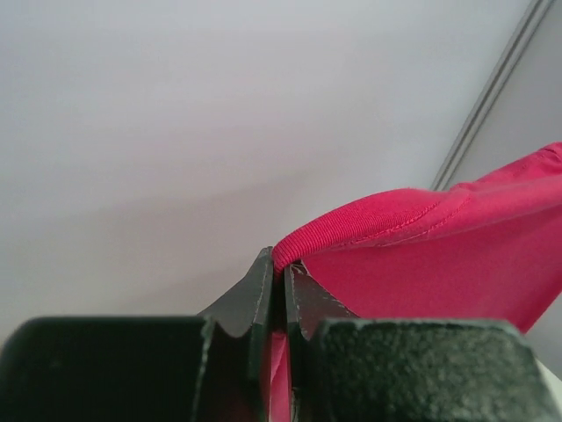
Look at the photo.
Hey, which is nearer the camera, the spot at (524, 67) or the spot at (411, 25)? The spot at (411, 25).
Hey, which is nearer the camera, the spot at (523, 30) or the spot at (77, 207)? The spot at (77, 207).
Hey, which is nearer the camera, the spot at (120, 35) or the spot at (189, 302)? The spot at (120, 35).
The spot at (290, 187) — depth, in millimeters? 593mm.
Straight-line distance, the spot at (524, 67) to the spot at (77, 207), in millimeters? 859mm.
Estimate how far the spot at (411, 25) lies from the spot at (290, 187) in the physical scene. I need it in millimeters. 312mm.
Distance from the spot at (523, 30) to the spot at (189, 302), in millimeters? 837mm.
